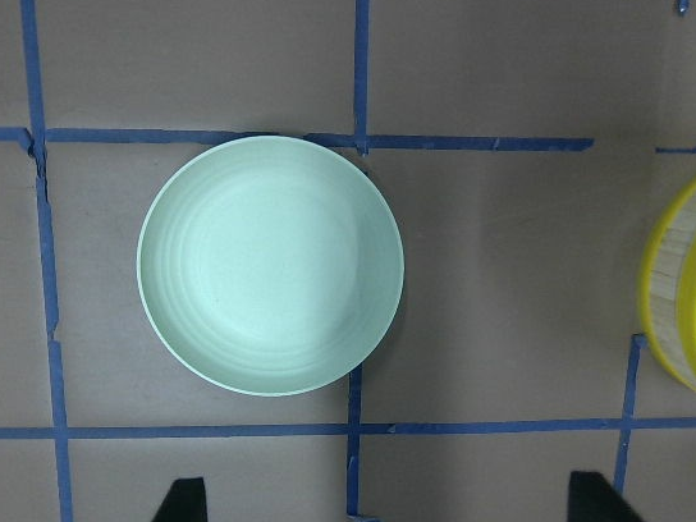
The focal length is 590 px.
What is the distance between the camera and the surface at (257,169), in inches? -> Somewhere near 17.9 in.
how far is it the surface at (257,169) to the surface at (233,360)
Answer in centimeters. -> Estimated: 15.2 cm.
